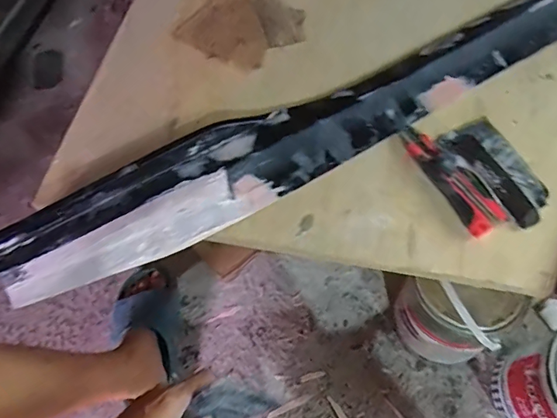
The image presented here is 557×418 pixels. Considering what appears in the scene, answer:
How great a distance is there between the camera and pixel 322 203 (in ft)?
1.51

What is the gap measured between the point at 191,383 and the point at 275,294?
0.42m

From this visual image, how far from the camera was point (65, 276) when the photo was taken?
0.42 metres

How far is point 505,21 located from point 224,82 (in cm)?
35.1

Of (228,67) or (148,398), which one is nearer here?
(148,398)

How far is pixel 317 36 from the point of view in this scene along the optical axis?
1.871ft

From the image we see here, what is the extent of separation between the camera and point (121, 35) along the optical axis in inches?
22.75

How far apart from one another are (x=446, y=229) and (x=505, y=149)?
0.12 m

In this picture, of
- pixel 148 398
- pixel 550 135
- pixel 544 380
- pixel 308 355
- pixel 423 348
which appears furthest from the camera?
pixel 308 355

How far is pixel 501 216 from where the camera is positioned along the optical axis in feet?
1.41

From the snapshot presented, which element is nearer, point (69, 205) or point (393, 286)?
point (69, 205)

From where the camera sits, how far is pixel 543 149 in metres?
0.49

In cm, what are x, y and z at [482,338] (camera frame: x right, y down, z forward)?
(26.4, 16.7, 56.5)

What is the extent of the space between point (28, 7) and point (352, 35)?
94.8 centimetres

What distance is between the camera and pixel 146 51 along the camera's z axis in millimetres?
571

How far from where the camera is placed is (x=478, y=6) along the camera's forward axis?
62.0cm

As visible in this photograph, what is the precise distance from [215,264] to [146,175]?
445 millimetres

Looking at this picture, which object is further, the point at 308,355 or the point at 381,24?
the point at 308,355

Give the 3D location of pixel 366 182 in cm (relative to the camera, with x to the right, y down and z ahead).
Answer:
(9.3, -2.8, 46.6)

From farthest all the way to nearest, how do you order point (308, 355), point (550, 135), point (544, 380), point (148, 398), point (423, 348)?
point (308, 355), point (423, 348), point (544, 380), point (550, 135), point (148, 398)

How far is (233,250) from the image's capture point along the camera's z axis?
879mm

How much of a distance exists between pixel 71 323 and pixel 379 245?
65.9 cm

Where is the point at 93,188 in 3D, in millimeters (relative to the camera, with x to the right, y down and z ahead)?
(-174, -19, 432)
